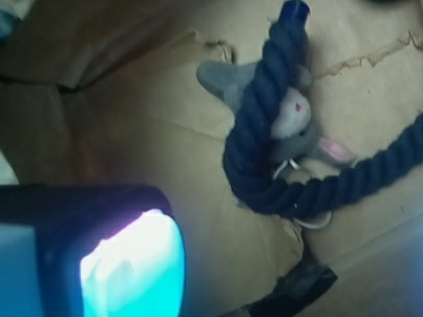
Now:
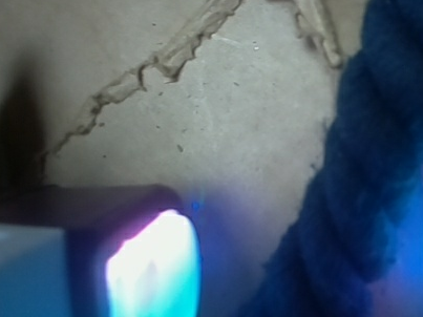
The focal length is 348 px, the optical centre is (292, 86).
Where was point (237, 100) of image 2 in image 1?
[395, 81]
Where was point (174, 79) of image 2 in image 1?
[373, 66]
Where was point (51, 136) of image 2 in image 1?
[317, 73]
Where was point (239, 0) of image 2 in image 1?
[406, 45]
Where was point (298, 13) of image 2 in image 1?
out of view
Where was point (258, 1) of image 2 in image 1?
[412, 47]
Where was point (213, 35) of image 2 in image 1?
[392, 54]
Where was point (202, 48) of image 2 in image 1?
[385, 58]
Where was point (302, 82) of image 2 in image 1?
[420, 82]
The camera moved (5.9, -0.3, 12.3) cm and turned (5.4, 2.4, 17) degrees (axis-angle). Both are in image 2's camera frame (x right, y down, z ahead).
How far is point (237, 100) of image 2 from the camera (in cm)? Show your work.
Same point in image 1: (395, 81)
Lens distortion: small
Without the rotation = (395, 81) rotated by (-5.4, -2.4, -17) degrees = (378, 86)
Parallax in x = 378 - 237 = 141 px
Pixels from centre = 378 - 292 = 86 px
Depth = (focal length × move right - pixels from centre × move ahead) / parallax = (348 × 5.9 - 86 × 12.3) / 141 = (2053.2 - 1057.8) / 141 = 995.4 / 141 = 7.1 cm
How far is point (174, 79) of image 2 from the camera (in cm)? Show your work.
Same point in image 1: (373, 66)
Lens distortion: small
Without the rotation = (373, 66) rotated by (-5.4, -2.4, -17) degrees = (353, 78)
Parallax in x = 353 - 174 = 179 px
Pixels from centre = 353 - 292 = 61 px
Depth = (focal length × move right - pixels from centre × move ahead) / parallax = (348 × 5.9 - 61 × 12.3) / 179 = (2053.2 - 750.3) / 179 = 1302.9 / 179 = 7.3 cm
